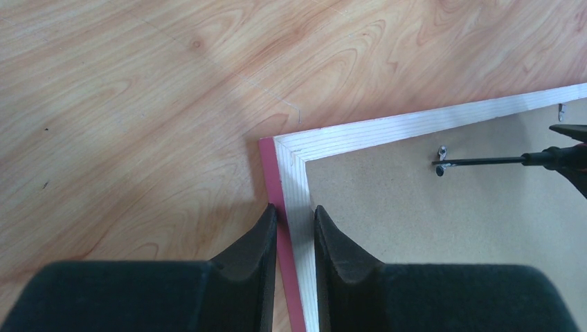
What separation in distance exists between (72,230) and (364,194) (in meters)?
0.14

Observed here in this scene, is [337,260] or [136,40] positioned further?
[136,40]

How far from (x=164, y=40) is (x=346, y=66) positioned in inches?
3.86

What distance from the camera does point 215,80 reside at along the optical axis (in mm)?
139

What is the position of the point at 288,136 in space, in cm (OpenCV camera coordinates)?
(-0.5, -1.5, 14.3)

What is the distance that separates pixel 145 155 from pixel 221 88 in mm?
45

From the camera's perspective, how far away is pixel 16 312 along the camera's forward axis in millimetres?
32

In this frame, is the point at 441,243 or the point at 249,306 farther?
the point at 441,243

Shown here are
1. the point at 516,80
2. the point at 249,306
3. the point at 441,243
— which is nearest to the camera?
the point at 249,306

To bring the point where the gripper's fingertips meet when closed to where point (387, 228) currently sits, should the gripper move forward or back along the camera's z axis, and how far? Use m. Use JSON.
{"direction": "forward", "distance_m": 0.035}

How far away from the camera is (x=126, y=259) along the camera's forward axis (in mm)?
124

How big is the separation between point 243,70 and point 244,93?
0.01 meters

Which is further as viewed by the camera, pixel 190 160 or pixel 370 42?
pixel 370 42

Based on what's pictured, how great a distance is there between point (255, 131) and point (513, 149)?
22.7cm

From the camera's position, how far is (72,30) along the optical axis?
112 millimetres

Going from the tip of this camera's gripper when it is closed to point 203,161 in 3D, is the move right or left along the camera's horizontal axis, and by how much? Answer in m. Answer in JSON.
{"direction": "left", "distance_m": 0.043}

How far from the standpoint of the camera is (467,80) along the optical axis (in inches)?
9.11

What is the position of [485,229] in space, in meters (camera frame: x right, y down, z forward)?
(0.146, 0.048, 0.231)

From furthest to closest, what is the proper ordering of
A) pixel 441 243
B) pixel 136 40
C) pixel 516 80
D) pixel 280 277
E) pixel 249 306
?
1. pixel 516 80
2. pixel 441 243
3. pixel 280 277
4. pixel 136 40
5. pixel 249 306

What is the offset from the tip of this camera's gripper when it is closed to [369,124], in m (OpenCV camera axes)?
(0.041, -0.043, 0.018)

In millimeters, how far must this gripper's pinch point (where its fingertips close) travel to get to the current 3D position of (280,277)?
39

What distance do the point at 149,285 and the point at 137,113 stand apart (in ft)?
0.36

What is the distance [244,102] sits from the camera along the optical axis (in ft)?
0.48

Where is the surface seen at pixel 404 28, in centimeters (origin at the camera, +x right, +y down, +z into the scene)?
(7.0, -9.4, 19.7)

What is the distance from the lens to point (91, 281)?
0.110 ft

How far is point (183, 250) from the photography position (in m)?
0.14

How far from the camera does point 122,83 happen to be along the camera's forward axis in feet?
0.40
